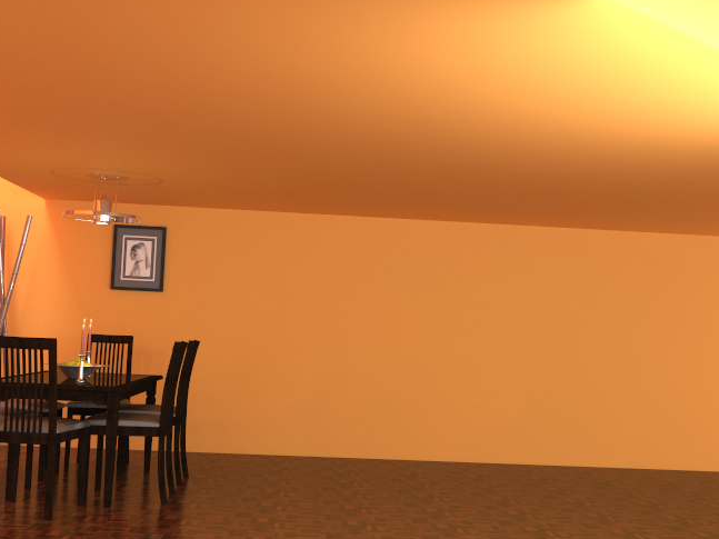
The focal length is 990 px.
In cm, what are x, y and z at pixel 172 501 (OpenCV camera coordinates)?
(-93, 116, 493)

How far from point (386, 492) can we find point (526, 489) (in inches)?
35.9

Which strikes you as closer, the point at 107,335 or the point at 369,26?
the point at 369,26

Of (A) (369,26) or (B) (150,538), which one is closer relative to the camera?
(A) (369,26)

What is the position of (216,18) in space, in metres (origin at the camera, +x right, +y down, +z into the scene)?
(-0.38, -0.67, 2.67)

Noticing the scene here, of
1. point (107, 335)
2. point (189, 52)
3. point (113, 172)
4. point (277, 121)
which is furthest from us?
point (107, 335)

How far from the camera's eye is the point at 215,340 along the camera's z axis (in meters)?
6.94

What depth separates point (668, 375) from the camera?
7.09 m

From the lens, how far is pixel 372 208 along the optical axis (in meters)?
6.55

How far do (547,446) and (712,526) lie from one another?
7.15 ft

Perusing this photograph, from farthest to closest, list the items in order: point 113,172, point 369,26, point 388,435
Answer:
point 388,435
point 113,172
point 369,26

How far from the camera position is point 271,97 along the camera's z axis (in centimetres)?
355

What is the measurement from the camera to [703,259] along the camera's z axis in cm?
715

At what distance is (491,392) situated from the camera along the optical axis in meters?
7.02

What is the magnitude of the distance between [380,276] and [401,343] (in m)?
0.51

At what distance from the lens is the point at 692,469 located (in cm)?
706

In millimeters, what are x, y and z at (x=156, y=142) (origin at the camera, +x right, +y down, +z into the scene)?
(-932, -580, 4561)

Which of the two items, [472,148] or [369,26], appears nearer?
[369,26]

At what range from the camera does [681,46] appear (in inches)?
106

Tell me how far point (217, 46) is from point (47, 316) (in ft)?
14.5

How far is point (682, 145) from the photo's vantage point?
4004 millimetres

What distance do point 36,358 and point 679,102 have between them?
9.50 ft

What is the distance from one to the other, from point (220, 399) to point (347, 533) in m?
2.77
